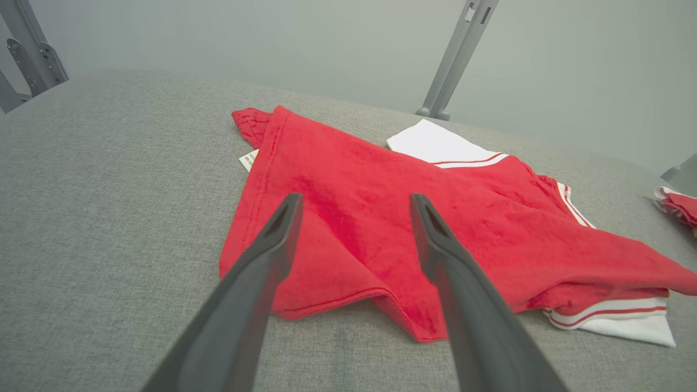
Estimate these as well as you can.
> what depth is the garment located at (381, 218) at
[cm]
approximately 22.7 centimetres
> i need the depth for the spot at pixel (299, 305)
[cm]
approximately 16.9 centimetres
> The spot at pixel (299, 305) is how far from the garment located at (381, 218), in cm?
approximately 9.7 centimetres
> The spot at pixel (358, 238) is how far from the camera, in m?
approximately 0.209 metres
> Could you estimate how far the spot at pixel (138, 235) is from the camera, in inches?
approximately 7.3 inches
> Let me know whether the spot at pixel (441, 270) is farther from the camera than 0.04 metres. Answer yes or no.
yes
